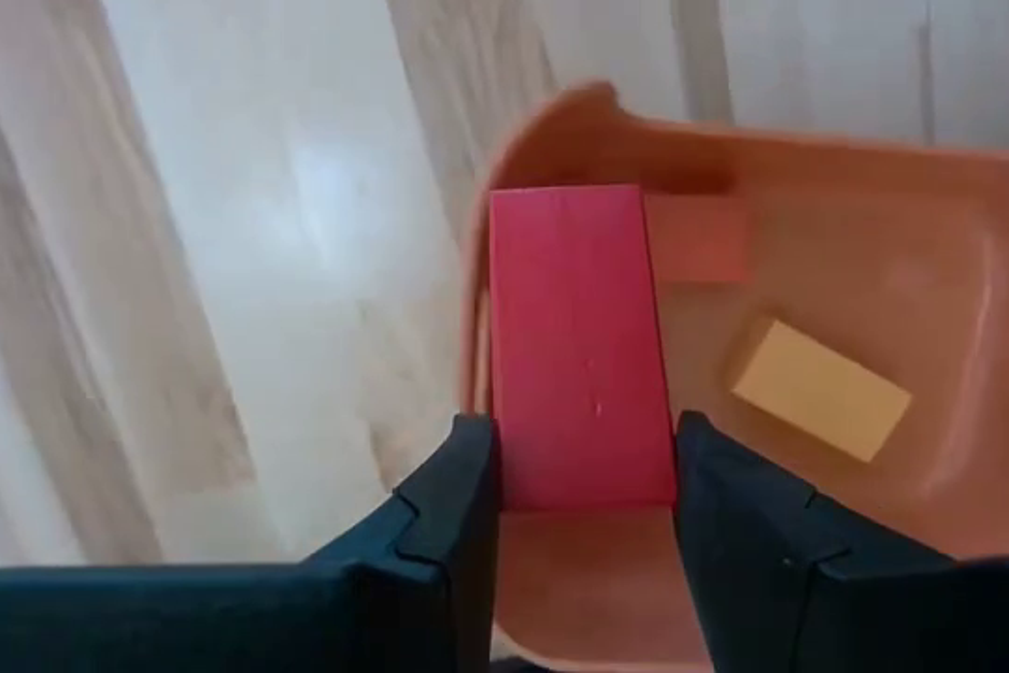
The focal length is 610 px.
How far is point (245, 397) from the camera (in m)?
0.21
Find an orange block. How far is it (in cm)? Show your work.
Position in the image: (821, 389)
Edges: (802, 428), (842, 356)
Span in pixels = sqrt((842 - 802)^2 + (428 - 356)^2) = 82 px
Actual span ≈ 2.9 cm
Distance = focal length * actual span / span in pixels = 610 * 2.9 / 82 = 21.6 cm
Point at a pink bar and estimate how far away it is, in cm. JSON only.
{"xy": [576, 348], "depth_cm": 10.4}
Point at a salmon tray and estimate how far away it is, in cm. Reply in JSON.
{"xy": [968, 356], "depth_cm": 22.9}
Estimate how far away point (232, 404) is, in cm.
21.1
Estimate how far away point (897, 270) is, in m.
0.22
